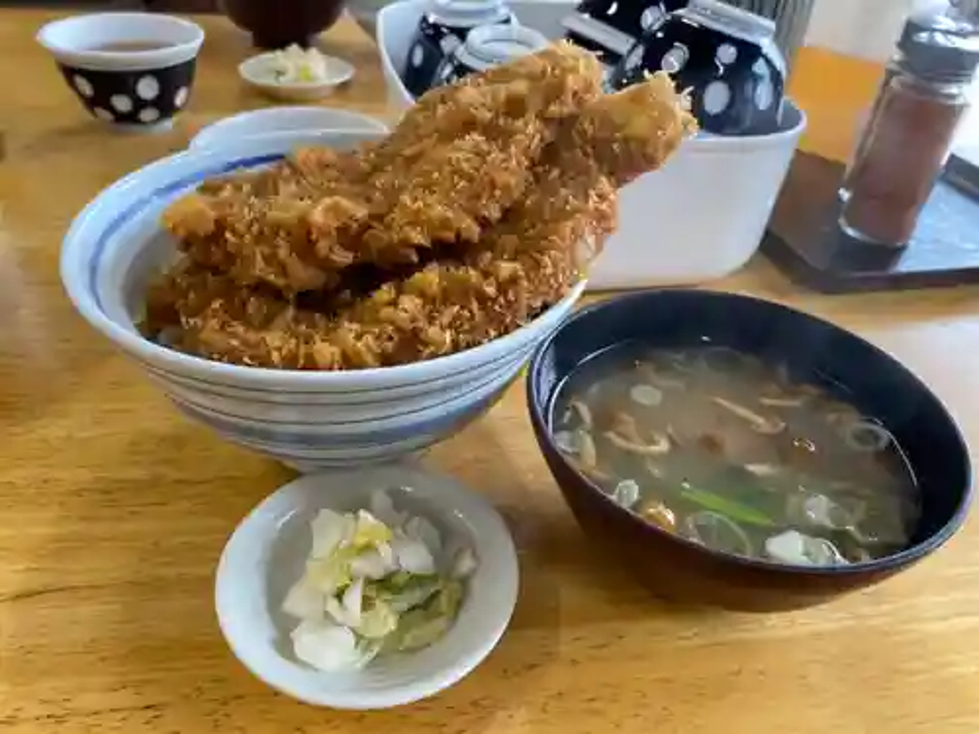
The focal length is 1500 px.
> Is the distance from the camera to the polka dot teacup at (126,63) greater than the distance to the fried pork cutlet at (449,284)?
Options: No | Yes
Yes
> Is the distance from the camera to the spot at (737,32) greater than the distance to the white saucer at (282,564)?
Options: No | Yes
Yes
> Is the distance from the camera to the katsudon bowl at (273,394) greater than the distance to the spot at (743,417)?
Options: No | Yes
No
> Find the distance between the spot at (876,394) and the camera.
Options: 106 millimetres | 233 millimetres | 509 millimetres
509 millimetres
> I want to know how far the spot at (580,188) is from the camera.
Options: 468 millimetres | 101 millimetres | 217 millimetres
468 millimetres
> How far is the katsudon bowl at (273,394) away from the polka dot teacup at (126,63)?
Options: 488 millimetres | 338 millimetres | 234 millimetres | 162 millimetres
338 millimetres
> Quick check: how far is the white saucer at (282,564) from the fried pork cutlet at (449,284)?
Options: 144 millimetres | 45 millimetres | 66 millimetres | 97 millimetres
97 millimetres
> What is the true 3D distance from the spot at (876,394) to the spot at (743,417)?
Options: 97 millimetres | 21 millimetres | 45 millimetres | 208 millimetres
45 millimetres
